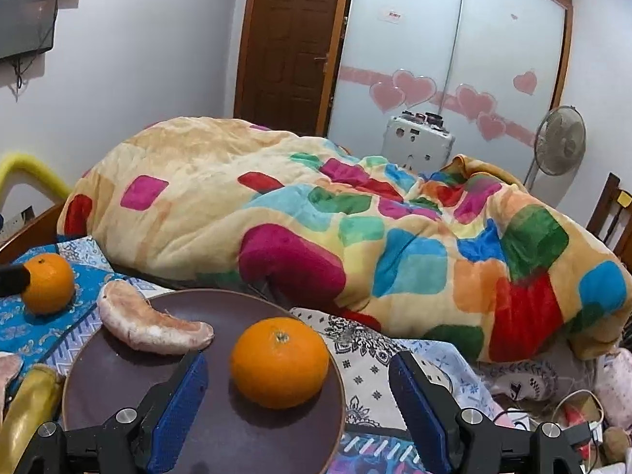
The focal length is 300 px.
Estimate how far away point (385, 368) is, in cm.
22.4
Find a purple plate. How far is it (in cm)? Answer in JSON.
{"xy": [247, 461], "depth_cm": 15.4}
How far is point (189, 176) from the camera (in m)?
0.54
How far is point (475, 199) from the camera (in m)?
0.63
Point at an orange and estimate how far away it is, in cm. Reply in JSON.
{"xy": [280, 359], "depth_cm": 17.1}
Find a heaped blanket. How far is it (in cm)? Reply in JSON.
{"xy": [451, 255], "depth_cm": 45.8}
